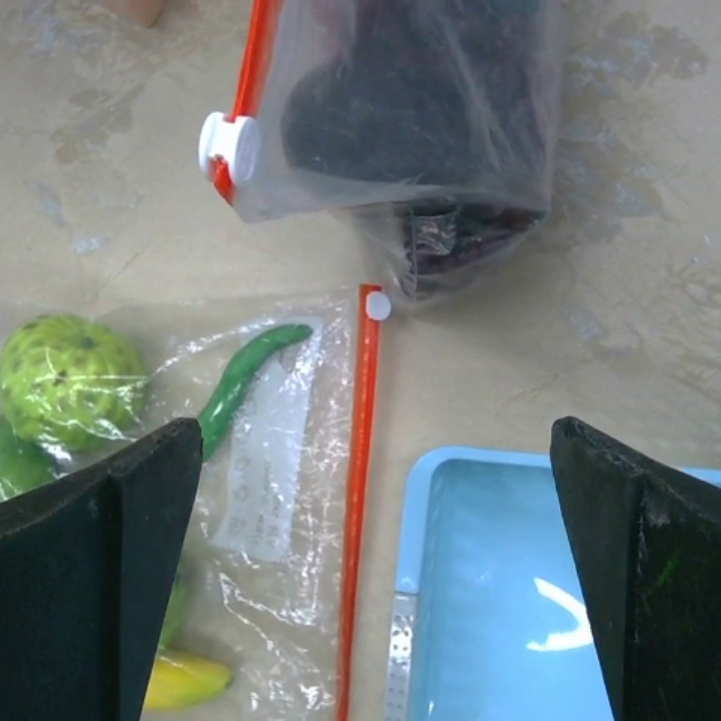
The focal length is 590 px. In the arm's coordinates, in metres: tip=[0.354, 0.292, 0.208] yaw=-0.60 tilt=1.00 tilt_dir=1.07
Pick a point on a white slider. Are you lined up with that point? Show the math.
White slider: at (377, 305)
Going straight down, the gripper lands at: (429, 427)
Error right in the image ~ -0.029 m
Error up in the image ~ 0.071 m
Image right, in the arm's axes = (cos(yaw), sin(yaw)) = (cos(-0.60), sin(-0.60)) = (0.825, -0.565)
Image up, in the arm's axes = (-sin(yaw), cos(yaw)) = (0.565, 0.825)
Move = error right * image right + error up * image up = -0.029 * (0.825, -0.565) + 0.071 * (0.565, 0.825) = (0.016, 0.075) m
Goal = tip + move = (0.354, 0.292) + (0.016, 0.075) = (0.370, 0.367) m
Distance to move = sqrt(0.016**2 + 0.075**2) = 0.077 m
Lined up (within 0.02 m)? 0.077 >= 0.02, so no
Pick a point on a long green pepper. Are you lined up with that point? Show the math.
Long green pepper: at (245, 377)
Going straight down, the gripper lands at: (429, 427)
Error right in the image ~ -0.107 m
Error up in the image ~ 0.029 m
Image right, in the arm's axes = (cos(yaw), sin(yaw)) = (cos(-0.60), sin(-0.60)) = (0.825, -0.565)
Image up, in the arm's axes = (-sin(yaw), cos(yaw)) = (0.565, 0.825)
Move = error right * image right + error up * image up = -0.107 * (0.825, -0.565) + 0.029 * (0.565, 0.825) = (-0.072, 0.084) m
Goal = tip + move = (0.354, 0.292) + (-0.072, 0.084) = (0.282, 0.376) m
Distance to move = sqrt((-0.072)**2 + 0.084**2) = 0.111 m
Lined up (within 0.02 m)? 0.111 >= 0.02, so no
